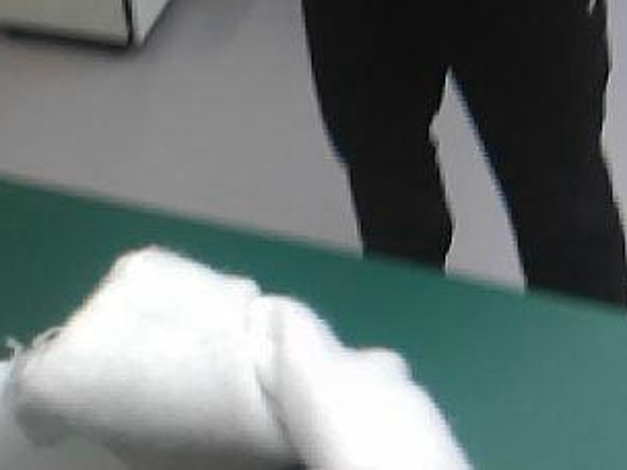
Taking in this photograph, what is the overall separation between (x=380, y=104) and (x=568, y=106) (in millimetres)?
255

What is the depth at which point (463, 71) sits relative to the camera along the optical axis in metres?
1.243

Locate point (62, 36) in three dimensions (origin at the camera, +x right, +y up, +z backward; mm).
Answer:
(-619, 493, -2569)

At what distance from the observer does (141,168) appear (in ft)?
7.174

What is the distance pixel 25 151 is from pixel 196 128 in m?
0.368

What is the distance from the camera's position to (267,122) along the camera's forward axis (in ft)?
7.565

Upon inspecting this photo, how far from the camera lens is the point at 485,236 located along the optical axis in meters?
1.980

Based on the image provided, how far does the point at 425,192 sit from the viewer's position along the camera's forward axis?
1520mm

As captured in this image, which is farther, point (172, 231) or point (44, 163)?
point (44, 163)

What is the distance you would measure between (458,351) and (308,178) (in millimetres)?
1421

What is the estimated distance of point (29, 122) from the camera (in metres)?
2.315

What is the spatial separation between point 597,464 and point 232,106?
1774 millimetres

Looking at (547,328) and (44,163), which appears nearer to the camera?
(547,328)

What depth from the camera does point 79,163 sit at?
2.201m

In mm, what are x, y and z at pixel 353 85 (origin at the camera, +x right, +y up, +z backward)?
(53, 198, -1346)

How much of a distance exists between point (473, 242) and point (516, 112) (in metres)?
0.750

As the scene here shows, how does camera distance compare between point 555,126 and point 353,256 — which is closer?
point 353,256

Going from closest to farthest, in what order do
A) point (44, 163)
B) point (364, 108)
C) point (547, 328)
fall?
1. point (547, 328)
2. point (364, 108)
3. point (44, 163)

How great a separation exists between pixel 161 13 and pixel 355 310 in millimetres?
1993

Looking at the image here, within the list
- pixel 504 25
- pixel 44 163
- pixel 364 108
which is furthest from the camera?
pixel 44 163

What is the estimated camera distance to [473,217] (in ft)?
6.633

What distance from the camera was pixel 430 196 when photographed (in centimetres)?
153.3

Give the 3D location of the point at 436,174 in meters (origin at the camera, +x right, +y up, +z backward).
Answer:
(0.185, 0.092, -1.527)
